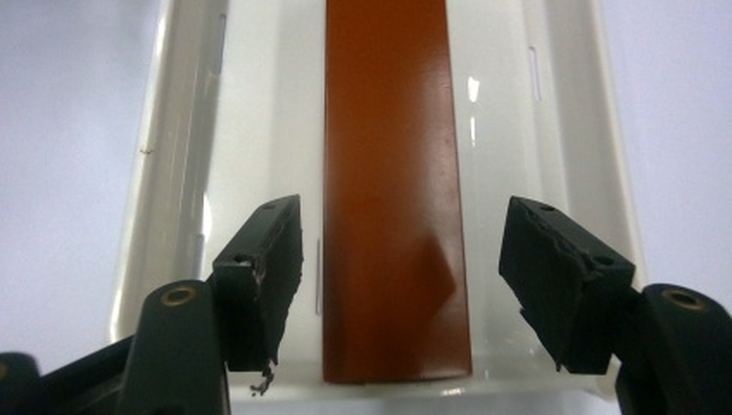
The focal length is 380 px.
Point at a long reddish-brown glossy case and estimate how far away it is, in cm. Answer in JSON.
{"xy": [394, 296], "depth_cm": 12.0}
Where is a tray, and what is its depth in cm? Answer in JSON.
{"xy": [230, 156], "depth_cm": 18.0}
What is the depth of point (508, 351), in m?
0.17
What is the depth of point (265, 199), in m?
0.18
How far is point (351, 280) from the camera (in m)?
0.12
